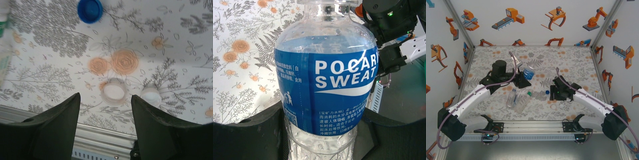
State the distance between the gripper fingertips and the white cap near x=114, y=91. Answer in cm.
around 6.3 cm

